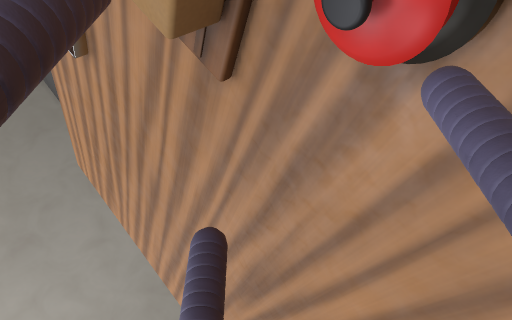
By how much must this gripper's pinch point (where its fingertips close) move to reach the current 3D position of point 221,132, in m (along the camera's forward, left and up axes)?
(0.356, 0.043, 0.020)

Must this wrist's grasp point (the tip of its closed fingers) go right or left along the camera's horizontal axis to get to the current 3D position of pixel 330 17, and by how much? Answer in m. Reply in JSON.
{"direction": "right", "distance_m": 0.040}

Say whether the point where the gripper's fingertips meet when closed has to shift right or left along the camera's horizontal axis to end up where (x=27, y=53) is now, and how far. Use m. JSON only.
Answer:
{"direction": "left", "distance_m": 0.036}

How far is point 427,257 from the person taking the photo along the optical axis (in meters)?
0.330

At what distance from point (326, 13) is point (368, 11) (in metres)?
0.023

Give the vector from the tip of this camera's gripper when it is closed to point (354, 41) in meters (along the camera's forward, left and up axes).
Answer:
(0.078, -0.058, 0.052)

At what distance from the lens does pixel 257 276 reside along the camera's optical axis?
25.41 inches

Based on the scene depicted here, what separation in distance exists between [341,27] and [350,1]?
0.56 inches

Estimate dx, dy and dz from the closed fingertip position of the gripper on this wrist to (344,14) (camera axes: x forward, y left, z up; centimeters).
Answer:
(5.0, -4.6, 5.7)

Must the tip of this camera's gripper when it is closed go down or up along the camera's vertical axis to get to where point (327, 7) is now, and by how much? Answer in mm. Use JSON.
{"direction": "up", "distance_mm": 63}

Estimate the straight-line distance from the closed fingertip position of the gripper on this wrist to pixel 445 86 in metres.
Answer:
0.065

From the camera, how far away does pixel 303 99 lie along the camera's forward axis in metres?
0.350

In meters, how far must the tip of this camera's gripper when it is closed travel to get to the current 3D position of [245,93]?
0.279

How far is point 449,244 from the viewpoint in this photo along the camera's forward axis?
30.5cm

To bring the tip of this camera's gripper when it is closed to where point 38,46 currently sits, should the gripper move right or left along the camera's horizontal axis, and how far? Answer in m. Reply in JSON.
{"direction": "left", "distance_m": 0.036}

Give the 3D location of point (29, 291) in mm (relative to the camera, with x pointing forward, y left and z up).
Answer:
(4105, 2441, -1417)

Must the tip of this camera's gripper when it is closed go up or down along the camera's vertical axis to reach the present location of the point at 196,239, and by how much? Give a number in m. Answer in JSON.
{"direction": "down", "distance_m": 0.051}

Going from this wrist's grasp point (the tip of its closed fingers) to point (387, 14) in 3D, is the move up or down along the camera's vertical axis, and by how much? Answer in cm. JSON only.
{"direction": "up", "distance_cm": 5.9}

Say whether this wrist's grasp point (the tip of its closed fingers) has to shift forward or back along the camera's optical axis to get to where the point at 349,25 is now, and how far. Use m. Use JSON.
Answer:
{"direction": "forward", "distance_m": 0.051}

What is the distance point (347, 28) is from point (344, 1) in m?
0.013
